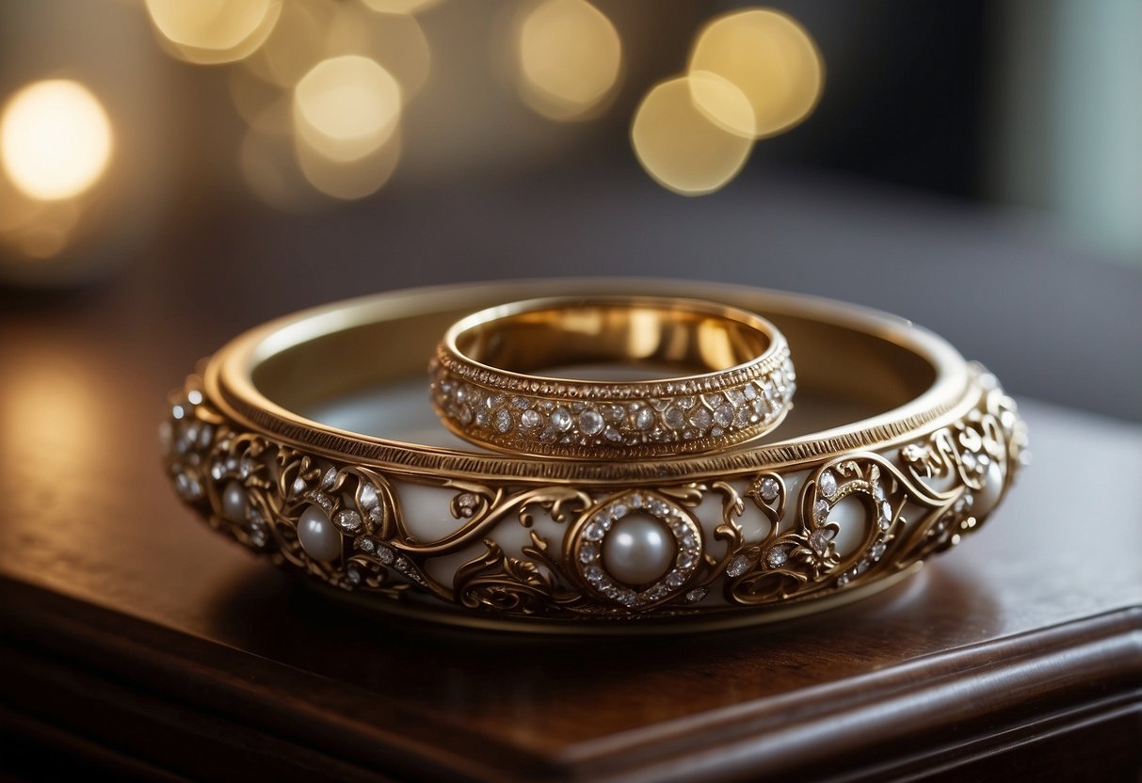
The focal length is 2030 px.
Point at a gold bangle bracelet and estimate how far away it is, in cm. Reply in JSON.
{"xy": [588, 519], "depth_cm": 14.4}
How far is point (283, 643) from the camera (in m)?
0.155
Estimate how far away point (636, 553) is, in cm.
14.4
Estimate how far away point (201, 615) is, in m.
0.161
